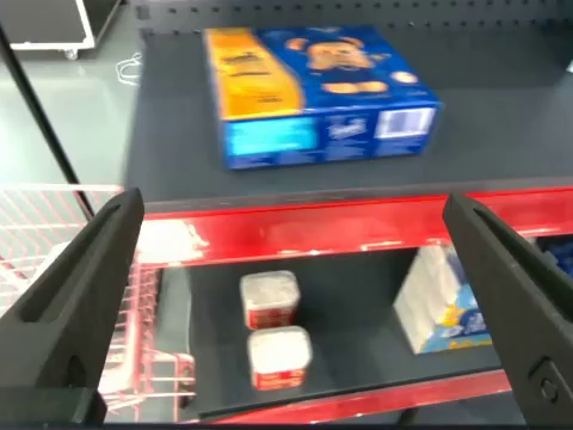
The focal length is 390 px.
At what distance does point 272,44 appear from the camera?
0.344 metres

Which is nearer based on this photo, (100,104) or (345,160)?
(345,160)

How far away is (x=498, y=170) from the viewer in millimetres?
331

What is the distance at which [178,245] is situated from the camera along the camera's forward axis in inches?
10.91

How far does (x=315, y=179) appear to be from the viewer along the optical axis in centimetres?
30.5

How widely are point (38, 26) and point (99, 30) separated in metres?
0.348

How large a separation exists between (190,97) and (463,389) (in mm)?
622

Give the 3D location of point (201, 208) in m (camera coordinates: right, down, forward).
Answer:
(-0.062, -0.004, 0.280)

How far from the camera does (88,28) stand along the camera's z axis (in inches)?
85.91

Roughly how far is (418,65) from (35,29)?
2430mm

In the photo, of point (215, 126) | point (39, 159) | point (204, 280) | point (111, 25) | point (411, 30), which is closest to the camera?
point (215, 126)

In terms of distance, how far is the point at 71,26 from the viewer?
2153mm

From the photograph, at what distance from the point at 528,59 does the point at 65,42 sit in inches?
96.31

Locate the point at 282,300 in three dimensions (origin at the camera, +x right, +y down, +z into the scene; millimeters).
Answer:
(-10, 137, 631)

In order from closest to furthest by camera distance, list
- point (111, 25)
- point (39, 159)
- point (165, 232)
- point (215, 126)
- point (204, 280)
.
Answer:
point (165, 232) < point (215, 126) < point (204, 280) < point (39, 159) < point (111, 25)

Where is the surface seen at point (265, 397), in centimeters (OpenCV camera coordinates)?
(-3.4, 27.8, 59.7)

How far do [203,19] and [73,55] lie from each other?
2.280m

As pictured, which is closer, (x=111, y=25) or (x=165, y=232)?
(x=165, y=232)

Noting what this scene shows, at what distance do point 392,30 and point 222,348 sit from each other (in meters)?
0.538

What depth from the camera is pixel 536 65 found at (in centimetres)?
48.7

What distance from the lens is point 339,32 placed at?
0.369m

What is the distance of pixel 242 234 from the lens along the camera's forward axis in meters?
0.284

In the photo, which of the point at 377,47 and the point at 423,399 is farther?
the point at 423,399
